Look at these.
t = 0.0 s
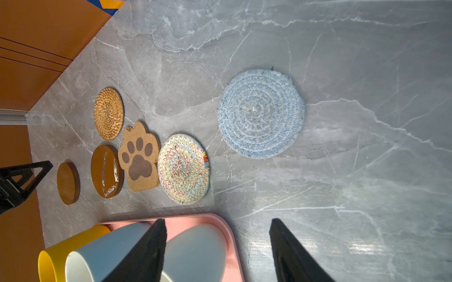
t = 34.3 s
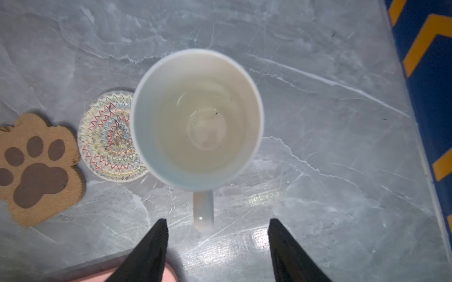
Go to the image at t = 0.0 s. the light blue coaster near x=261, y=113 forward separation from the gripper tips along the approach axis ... 0.124m
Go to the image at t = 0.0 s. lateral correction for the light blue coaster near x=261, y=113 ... right: 0.053m
